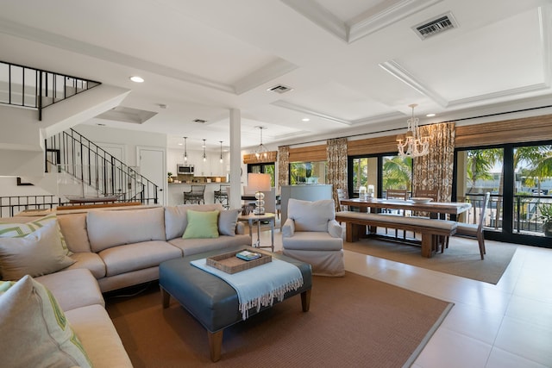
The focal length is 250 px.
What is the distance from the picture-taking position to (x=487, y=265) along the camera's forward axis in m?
3.59

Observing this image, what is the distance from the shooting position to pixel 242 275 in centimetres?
206

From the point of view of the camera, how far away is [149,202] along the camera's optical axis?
7.61 m

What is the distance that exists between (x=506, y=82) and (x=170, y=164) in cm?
1098

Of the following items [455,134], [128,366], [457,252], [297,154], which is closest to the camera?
[128,366]

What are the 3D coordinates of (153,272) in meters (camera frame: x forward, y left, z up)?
(2.72, 1.33, -0.96)

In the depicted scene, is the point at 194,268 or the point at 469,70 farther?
the point at 469,70

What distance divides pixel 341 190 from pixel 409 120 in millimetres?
2254

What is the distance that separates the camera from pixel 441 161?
18.1 ft

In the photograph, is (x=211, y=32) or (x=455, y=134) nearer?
(x=211, y=32)

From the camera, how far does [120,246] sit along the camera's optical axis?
2875mm

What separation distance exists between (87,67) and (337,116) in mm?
4913

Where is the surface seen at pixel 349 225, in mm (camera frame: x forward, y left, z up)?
(5035, -1478, -830)

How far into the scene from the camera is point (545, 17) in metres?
2.38

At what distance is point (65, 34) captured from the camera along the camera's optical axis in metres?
2.62

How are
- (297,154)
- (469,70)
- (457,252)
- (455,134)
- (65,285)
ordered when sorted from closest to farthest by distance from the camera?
(65,285)
(469,70)
(457,252)
(455,134)
(297,154)

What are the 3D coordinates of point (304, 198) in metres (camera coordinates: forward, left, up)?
(5.90, -0.68, -0.34)

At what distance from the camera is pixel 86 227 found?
9.39ft

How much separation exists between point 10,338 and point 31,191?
6.79 metres

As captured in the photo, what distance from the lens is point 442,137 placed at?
551 centimetres

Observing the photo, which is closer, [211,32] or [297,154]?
[211,32]

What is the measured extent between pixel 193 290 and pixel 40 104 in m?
3.45

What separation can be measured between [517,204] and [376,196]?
8.96ft
